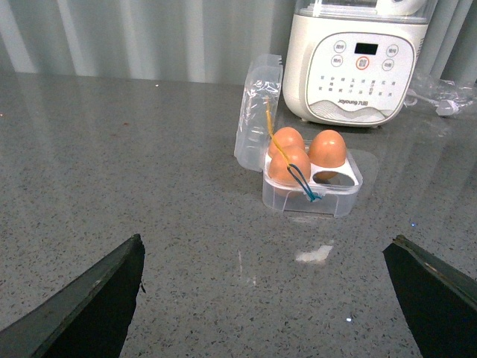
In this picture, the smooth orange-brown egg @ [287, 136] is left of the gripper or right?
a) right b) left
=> a
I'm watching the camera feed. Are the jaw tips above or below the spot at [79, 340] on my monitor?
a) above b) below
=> a
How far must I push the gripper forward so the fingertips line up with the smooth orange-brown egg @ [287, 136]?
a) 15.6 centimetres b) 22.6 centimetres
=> b
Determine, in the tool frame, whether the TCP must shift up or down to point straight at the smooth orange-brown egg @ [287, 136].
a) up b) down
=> b
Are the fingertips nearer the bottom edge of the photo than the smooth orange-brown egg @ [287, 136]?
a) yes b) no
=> a
